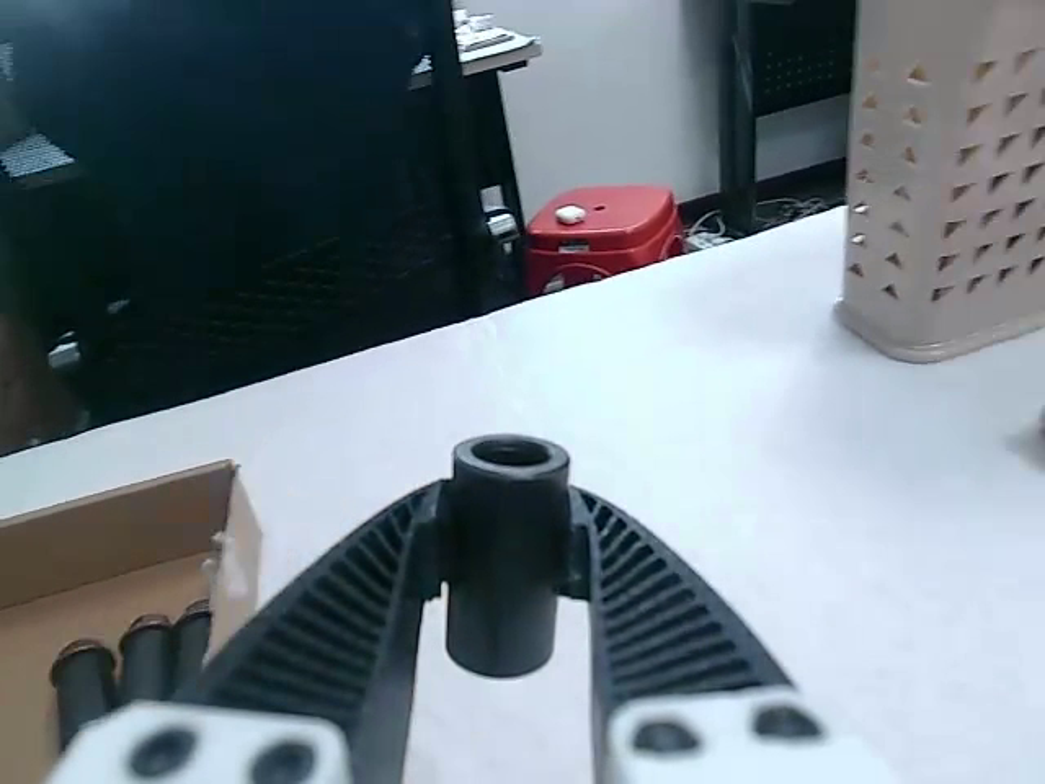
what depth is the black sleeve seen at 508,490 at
I'd say 11.7 centimetres.
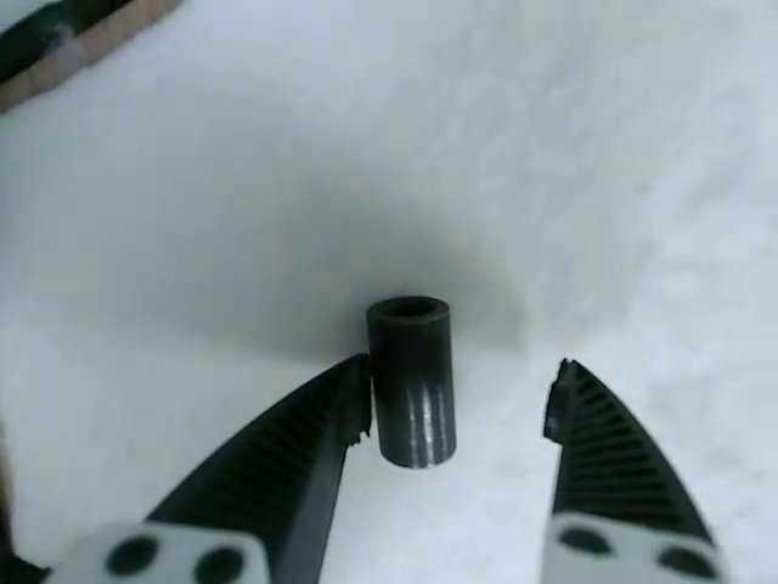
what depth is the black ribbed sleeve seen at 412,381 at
I'd say 12.2 centimetres.
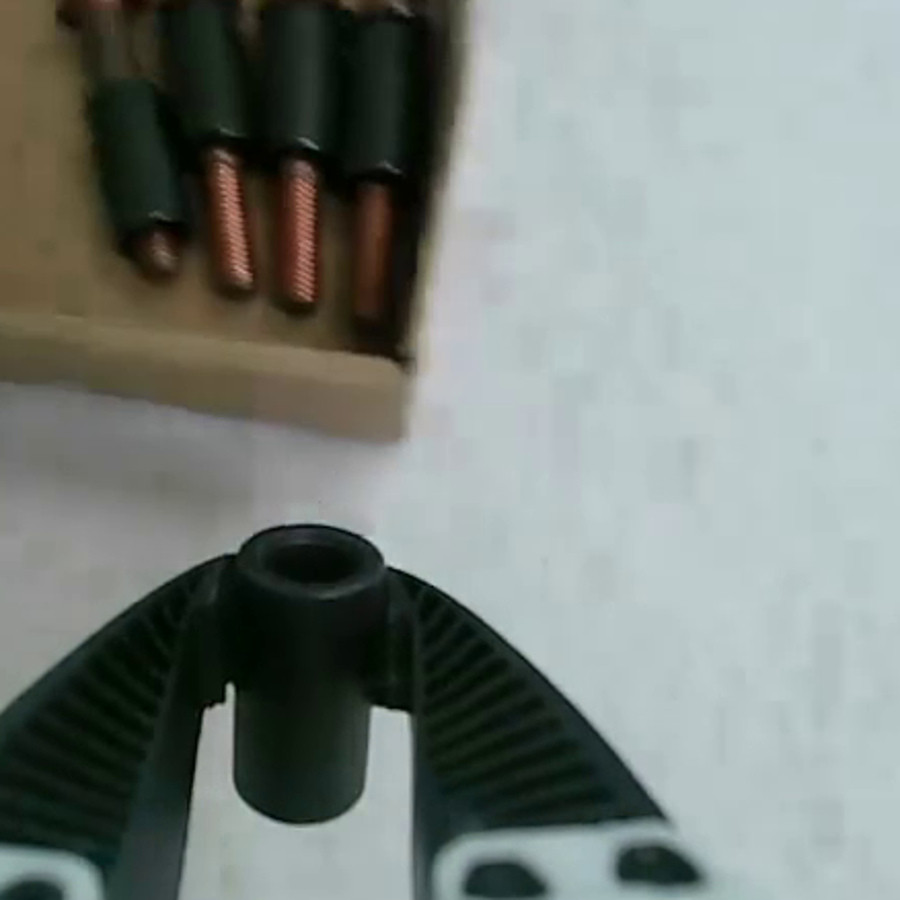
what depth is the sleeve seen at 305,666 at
I'd say 11.6 centimetres.
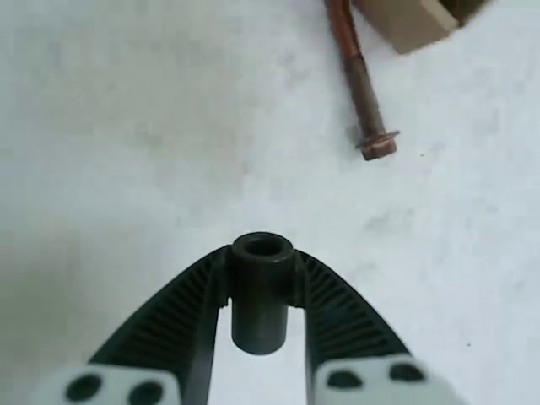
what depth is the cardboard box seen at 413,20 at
I'd say 14.5 centimetres.
